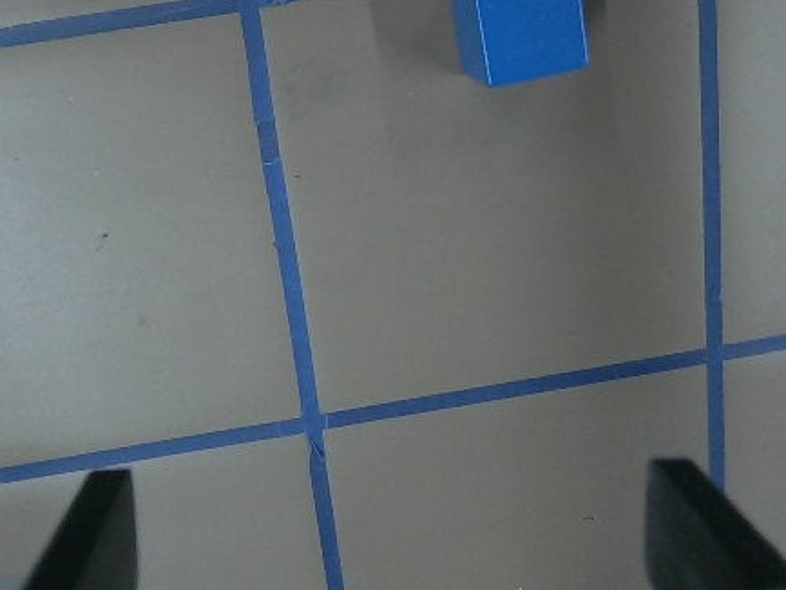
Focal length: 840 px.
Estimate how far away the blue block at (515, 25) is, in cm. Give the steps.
Actual span ≈ 5.9 cm
Edge pixels: (458, 33), (582, 18)
Apparent span = √((582 − 458)² + (33 − 18)²) = 125 px
Depth = focal length × actual span / apparent span = 840 × 5.9 / 125 = 39.6 cm
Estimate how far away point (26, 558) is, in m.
0.482
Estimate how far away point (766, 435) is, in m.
0.503
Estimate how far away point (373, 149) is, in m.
0.441
